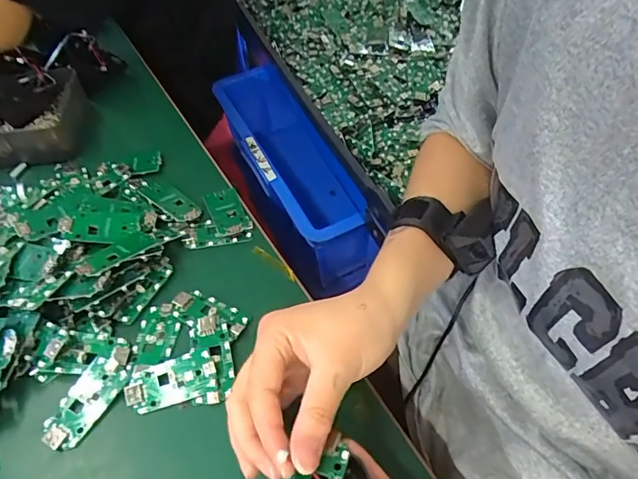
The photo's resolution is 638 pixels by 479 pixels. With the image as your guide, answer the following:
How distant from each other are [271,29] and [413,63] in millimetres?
260

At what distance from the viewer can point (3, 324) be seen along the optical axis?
1.097 ft

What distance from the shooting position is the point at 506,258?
0.29 m

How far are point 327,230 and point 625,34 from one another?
391 mm

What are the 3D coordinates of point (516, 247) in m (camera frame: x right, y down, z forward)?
(0.121, 0.005, 0.275)

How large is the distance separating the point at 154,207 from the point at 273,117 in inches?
18.61

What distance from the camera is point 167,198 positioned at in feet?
1.42

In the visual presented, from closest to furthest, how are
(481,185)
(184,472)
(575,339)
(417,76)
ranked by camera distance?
(575,339) → (184,472) → (481,185) → (417,76)

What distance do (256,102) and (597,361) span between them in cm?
70.6

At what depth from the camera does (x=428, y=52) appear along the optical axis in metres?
0.63

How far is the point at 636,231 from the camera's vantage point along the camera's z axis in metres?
0.21

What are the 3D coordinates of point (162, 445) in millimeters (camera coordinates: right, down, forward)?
(-106, 139, 303)

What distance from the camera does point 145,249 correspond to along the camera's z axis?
1.207ft

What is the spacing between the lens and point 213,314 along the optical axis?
35.6 centimetres

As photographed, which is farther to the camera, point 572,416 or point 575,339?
point 572,416

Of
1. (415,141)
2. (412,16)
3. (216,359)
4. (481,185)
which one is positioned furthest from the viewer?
(412,16)

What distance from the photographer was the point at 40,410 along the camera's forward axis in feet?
1.04

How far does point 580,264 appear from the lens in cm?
23.7

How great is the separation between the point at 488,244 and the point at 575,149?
92mm

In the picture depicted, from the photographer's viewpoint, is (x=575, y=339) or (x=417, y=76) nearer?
(x=575, y=339)

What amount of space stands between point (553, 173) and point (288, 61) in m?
0.54

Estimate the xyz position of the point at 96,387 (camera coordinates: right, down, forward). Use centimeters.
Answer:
(-16.1, 10.7, 32.3)

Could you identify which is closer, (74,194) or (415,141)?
(74,194)
